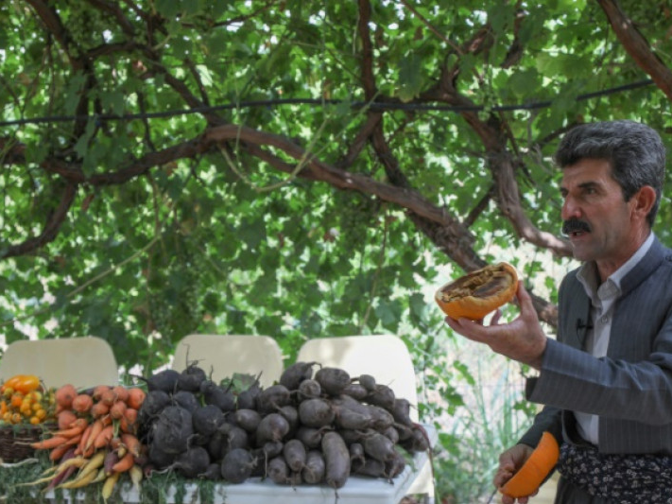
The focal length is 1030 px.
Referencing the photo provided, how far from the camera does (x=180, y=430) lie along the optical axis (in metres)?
2.56

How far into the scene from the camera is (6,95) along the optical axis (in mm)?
4520

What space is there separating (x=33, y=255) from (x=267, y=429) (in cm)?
239

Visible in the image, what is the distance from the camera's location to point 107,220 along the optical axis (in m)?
4.66

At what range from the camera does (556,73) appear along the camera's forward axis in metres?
3.88

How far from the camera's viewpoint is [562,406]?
1.63 meters

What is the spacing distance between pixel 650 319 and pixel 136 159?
9.60 feet

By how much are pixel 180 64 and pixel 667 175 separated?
2042mm

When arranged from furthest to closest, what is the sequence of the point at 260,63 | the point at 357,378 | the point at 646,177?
1. the point at 260,63
2. the point at 357,378
3. the point at 646,177

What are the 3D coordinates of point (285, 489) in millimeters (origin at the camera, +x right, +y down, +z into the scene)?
(-122, 577, 2515)

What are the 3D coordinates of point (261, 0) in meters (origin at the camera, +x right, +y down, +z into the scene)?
(-0.31, -1.05, 4.32)

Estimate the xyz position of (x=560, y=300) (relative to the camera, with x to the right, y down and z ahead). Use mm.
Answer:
(484, 104, 2220)

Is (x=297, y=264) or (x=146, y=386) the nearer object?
(x=146, y=386)

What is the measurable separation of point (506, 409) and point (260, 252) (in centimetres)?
136

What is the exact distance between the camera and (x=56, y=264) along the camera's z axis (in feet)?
15.3

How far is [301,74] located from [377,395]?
2092 millimetres

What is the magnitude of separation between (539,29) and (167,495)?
6.63 feet

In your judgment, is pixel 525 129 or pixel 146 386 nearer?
pixel 146 386

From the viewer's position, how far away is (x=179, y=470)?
8.51ft

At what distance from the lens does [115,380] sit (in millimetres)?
3966

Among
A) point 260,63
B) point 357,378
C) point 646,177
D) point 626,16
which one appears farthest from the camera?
point 260,63

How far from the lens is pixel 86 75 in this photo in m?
4.18
